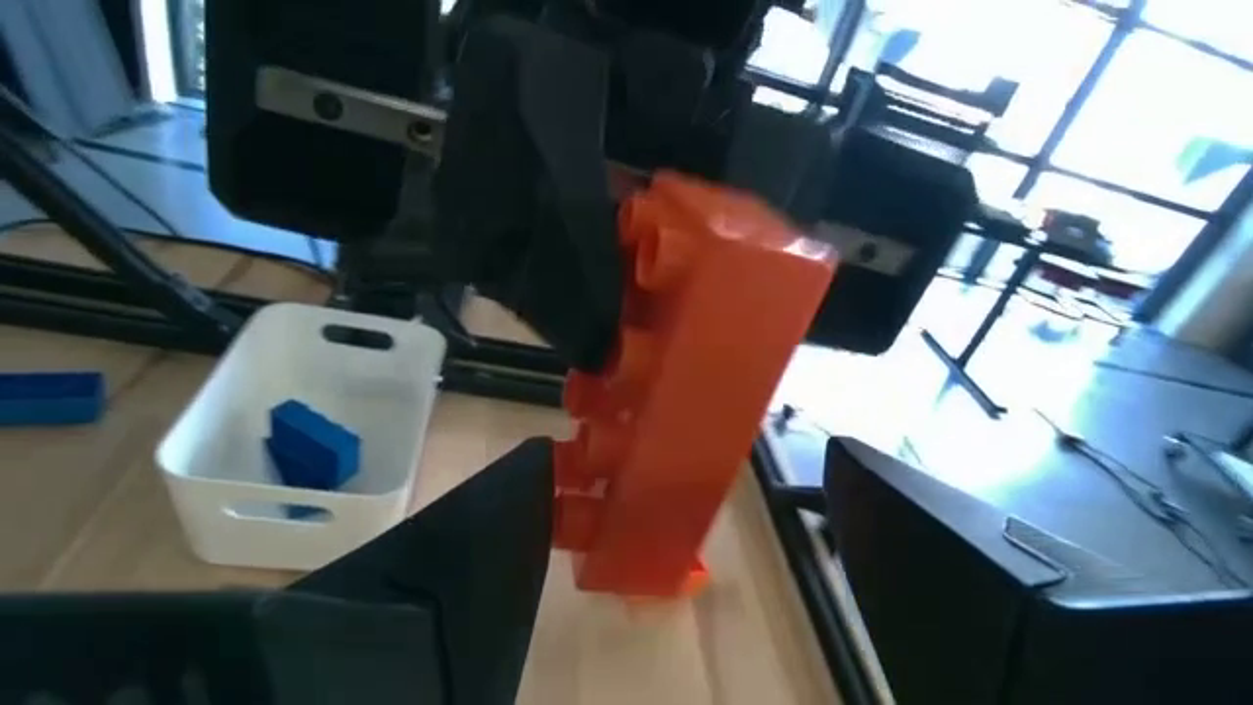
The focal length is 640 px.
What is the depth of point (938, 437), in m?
2.609
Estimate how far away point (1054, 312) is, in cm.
443.9
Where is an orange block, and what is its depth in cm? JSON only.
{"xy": [719, 371], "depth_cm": 10.1}
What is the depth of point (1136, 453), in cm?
297.7
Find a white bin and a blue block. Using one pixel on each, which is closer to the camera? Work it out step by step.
White bin: pixel (367, 384), depth: about 54.6 cm
Blue block: pixel (46, 398), depth: about 43.3 cm
Comparison: 43.3 < 54.6
Answer: blue block
